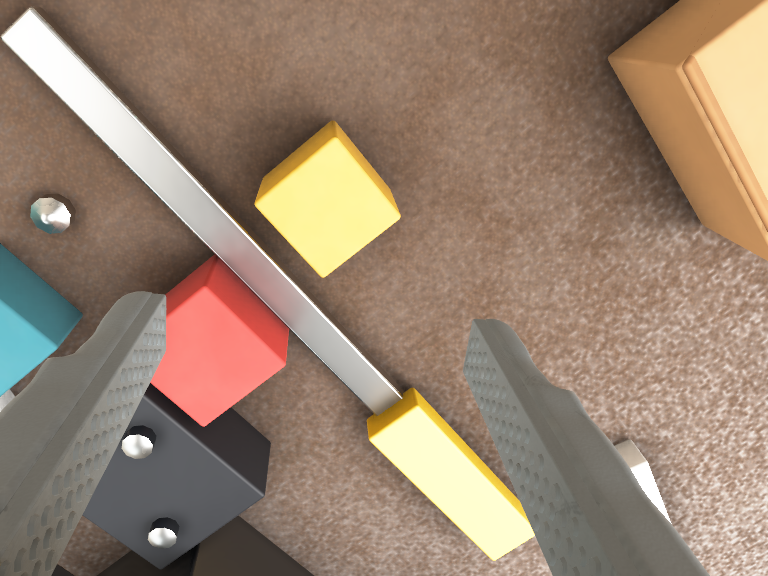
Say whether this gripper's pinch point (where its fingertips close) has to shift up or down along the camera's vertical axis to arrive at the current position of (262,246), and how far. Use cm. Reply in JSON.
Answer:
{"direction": "up", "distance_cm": 3.5}

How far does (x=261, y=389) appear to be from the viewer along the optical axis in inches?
15.07

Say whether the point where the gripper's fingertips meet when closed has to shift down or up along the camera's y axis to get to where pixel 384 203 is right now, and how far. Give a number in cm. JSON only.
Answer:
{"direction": "up", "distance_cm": 5.2}

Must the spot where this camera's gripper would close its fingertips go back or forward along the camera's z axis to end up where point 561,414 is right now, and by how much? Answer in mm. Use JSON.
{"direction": "back", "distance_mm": 42}

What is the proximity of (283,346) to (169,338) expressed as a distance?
0.059m

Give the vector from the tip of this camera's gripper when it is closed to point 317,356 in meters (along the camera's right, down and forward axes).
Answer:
(-0.022, 0.028, 0.197)

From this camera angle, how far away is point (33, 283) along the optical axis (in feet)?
1.085

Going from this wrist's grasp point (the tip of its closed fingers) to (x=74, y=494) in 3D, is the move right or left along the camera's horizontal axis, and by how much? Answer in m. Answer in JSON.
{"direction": "left", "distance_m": 0.033}

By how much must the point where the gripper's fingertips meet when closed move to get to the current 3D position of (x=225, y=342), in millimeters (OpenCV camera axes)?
(-63, 15, 144)

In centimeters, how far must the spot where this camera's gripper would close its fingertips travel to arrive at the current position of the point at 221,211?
17.8

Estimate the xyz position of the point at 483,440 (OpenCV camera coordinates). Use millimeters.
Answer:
(67, 103, 415)

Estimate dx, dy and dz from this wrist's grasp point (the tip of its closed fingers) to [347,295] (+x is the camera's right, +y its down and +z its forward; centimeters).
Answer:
(-0.5, -0.8, 19.5)

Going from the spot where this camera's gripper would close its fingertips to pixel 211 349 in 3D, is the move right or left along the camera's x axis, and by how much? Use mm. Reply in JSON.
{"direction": "left", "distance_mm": 71}

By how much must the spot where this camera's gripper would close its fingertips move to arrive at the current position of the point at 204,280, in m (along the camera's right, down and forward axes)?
(-0.073, -0.016, 0.139)

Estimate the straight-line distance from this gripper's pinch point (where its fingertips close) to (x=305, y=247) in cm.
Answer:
13.4

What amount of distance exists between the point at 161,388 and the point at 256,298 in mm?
69

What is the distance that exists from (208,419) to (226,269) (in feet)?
0.266

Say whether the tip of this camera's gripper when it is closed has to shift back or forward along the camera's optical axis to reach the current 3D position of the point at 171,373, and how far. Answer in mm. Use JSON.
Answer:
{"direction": "forward", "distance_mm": 149}

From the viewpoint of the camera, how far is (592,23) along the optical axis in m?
0.313

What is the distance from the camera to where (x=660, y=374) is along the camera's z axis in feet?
1.336
